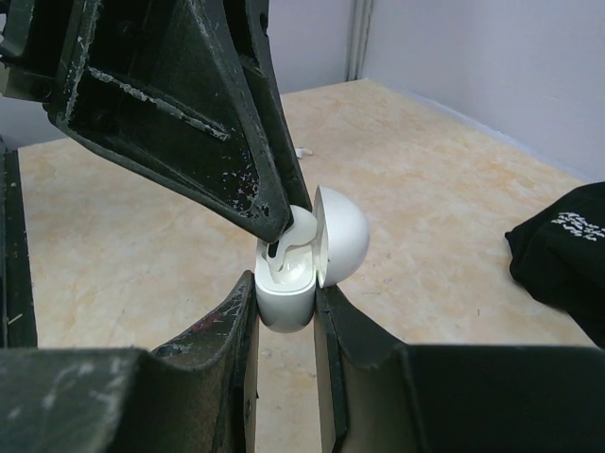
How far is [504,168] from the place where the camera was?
22.29 inches

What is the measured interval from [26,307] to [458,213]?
488 mm

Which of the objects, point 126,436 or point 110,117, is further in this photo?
point 110,117

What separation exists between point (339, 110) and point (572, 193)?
0.42 metres

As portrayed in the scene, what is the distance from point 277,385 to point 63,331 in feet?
0.65

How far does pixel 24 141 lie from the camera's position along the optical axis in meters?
0.63

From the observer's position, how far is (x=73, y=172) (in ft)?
1.71

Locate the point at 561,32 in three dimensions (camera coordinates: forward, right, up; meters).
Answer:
(0.526, 0.373, 0.284)

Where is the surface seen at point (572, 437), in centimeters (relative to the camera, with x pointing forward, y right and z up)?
(3.0, 2.2, -1.7)

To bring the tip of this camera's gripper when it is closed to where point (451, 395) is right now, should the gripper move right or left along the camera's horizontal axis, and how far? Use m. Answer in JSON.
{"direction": "right", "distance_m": 0.017}

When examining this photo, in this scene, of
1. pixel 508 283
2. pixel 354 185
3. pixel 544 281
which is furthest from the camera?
pixel 354 185

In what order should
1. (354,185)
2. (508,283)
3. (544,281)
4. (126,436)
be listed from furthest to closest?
(354,185) → (508,283) → (544,281) → (126,436)

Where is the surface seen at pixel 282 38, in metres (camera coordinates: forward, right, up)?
(0.767, -0.042, 0.400)

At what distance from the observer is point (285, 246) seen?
0.12 m

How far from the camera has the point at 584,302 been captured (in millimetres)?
337

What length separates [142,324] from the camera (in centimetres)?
33.3

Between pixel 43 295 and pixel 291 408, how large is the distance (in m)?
0.26

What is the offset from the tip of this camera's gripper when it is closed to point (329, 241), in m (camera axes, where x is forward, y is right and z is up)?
(-0.036, 0.012, 0.017)

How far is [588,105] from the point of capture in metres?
0.53

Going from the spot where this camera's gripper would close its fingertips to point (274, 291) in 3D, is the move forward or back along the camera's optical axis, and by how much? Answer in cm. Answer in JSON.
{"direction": "back", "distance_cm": 3.4}

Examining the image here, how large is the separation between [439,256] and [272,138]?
1.084 feet

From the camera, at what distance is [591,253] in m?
0.33

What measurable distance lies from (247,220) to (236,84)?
4.2 cm

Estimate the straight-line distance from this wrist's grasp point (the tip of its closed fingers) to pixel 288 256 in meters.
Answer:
0.03

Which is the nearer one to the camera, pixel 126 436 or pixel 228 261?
pixel 126 436

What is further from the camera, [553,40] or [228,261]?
[553,40]

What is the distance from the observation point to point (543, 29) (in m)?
0.55
